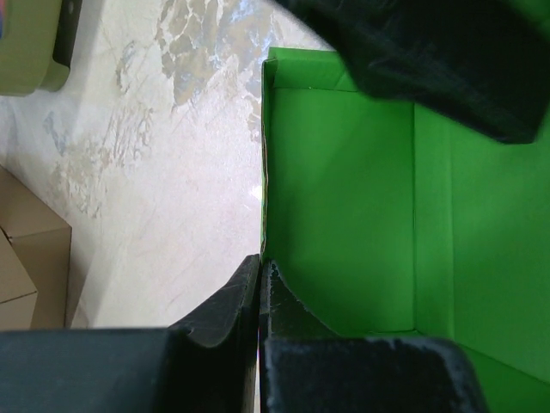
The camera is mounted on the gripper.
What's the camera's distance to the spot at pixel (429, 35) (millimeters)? About 61 mm
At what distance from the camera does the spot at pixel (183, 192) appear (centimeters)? About 28.0 cm
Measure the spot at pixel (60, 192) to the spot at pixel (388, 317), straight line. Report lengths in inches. About 16.0 in
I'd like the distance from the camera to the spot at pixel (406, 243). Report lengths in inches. About 6.5 in
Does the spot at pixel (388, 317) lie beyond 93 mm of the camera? Yes
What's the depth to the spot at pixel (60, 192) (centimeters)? About 40.2 cm
